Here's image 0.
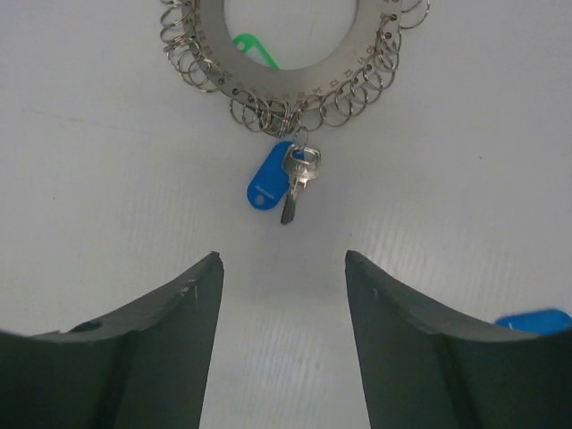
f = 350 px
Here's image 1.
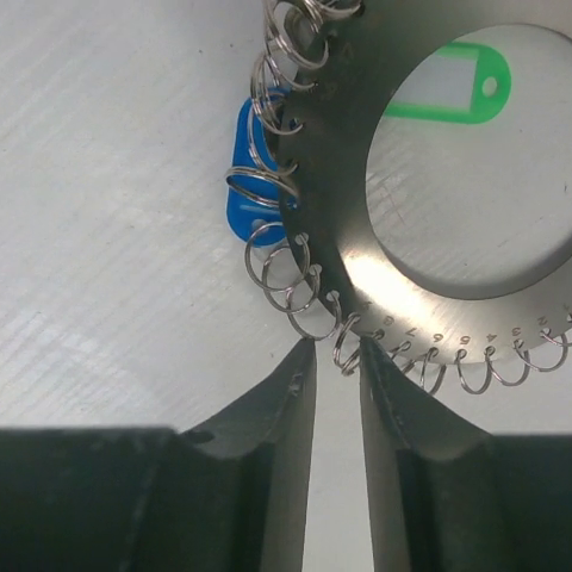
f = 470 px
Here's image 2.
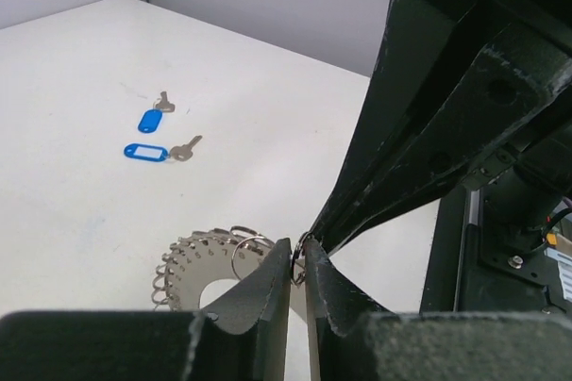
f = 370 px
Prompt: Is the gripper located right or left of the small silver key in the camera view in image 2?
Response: right

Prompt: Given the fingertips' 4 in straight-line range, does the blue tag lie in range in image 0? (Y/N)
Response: N

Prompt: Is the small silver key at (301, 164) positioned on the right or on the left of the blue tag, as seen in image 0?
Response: left

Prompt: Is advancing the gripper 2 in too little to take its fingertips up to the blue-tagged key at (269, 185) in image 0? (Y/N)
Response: Y

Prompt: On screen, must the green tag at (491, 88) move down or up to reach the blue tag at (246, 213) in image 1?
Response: down

